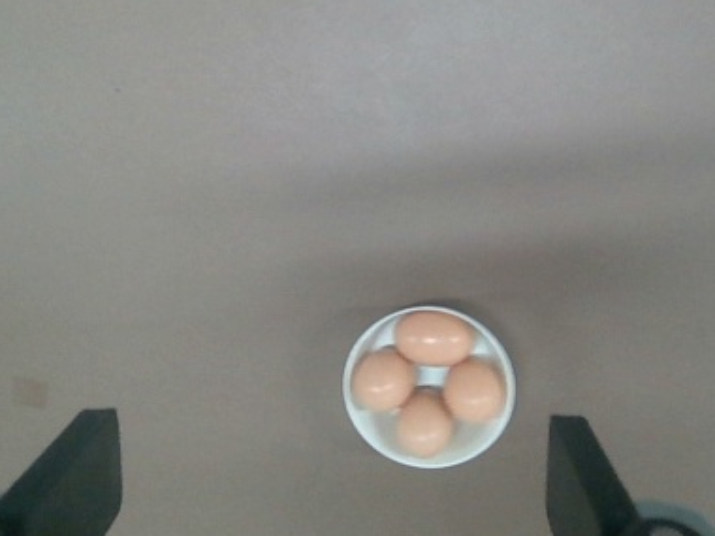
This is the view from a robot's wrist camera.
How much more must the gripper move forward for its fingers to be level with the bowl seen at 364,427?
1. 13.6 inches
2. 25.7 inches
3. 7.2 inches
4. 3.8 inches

1

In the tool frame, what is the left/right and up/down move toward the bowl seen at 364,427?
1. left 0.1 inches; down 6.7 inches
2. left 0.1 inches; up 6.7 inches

1

